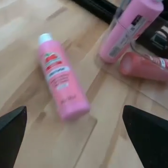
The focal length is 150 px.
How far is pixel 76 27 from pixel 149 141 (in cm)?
34.3

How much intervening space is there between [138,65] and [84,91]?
125 mm

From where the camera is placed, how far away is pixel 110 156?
24.5 cm

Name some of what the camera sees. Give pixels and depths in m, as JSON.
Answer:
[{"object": "red bottle", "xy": [153, 68], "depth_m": 0.332}, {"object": "pink squeeze bottle", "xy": [60, 80], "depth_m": 0.226}]

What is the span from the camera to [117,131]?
0.27 meters

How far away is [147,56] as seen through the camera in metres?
0.33

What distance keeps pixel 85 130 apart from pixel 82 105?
5.7 cm

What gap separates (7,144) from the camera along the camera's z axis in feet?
0.24

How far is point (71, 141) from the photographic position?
232 millimetres

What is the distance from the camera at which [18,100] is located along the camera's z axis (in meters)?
0.23

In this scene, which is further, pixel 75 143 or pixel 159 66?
pixel 159 66

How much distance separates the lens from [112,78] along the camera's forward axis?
0.34 metres

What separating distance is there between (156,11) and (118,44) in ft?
0.25

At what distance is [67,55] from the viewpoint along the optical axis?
320mm

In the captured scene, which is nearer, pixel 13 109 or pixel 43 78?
pixel 13 109

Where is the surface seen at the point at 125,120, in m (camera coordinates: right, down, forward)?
(0.028, 0.025, 0.109)

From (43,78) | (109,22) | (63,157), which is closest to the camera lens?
(63,157)

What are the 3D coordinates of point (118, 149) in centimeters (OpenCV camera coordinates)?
(5.5, 10.7, 25.7)
